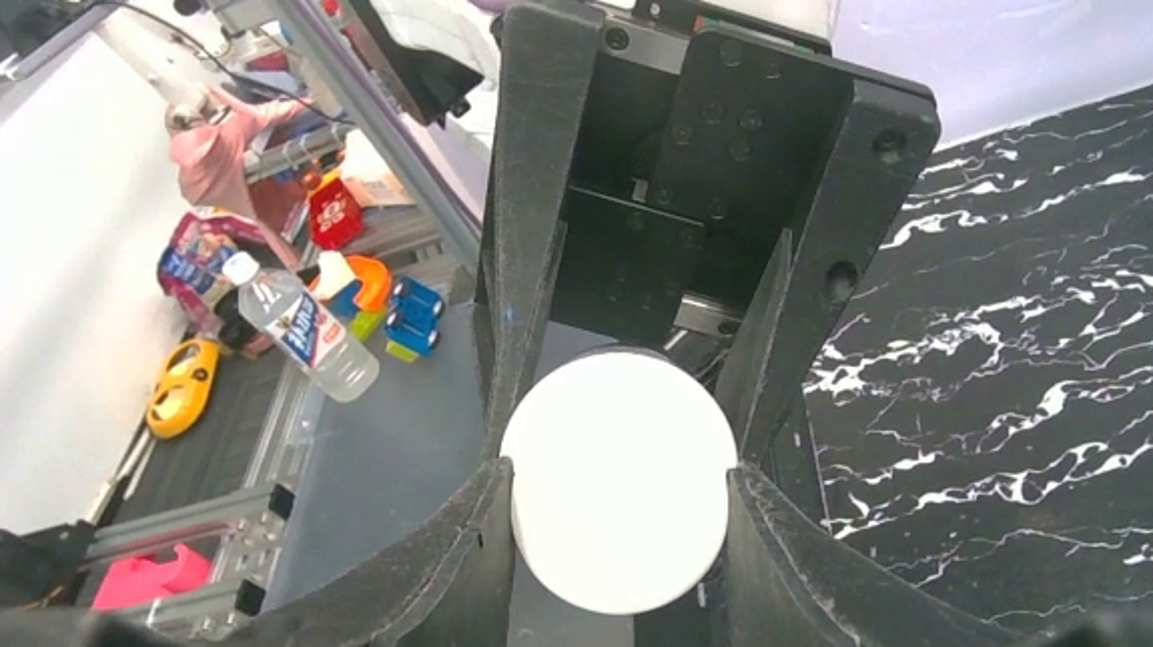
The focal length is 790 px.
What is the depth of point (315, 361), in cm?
84.6
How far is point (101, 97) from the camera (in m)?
2.550
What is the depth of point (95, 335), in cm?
230.7
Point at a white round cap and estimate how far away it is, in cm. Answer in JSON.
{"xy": [618, 445], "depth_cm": 13.8}
